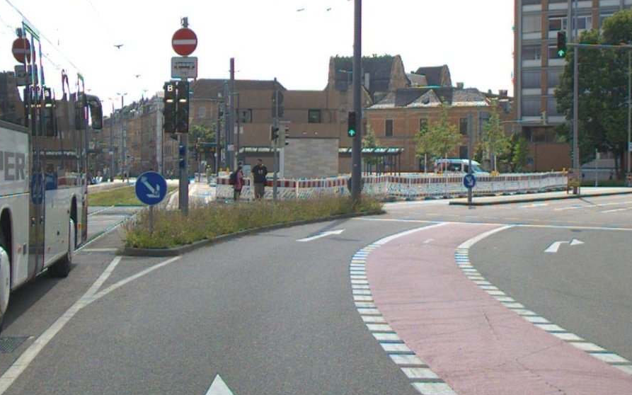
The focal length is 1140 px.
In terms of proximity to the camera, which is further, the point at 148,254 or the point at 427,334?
the point at 148,254

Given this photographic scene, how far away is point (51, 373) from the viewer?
8531mm

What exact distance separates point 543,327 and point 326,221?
21.2 metres

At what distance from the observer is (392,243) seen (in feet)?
81.2

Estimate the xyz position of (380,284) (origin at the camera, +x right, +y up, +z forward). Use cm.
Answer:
(91, -118, 1627)

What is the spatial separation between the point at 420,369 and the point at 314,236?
17.3 meters

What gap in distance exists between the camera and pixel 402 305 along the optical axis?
546 inches

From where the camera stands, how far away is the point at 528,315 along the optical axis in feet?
43.6

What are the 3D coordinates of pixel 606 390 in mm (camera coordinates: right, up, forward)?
(2132, -1347, 8531)

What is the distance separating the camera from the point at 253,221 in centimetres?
2745

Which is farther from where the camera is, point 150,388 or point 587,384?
point 587,384

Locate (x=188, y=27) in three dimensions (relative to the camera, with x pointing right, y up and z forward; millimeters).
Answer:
(-2798, 3550, 24873)

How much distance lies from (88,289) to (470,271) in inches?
270

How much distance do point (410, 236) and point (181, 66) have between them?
22.2 ft

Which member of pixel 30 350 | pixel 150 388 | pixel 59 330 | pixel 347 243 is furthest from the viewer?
pixel 347 243

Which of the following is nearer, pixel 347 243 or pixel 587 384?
pixel 587 384

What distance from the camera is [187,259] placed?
66.6 feet

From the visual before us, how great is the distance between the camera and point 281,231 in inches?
1120

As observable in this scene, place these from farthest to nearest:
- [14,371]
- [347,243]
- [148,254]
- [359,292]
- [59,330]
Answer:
[347,243]
[148,254]
[359,292]
[59,330]
[14,371]

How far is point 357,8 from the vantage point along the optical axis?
38294 millimetres

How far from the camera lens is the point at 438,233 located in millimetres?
29124

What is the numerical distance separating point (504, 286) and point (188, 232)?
7.15m

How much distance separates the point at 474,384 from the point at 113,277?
8791 mm
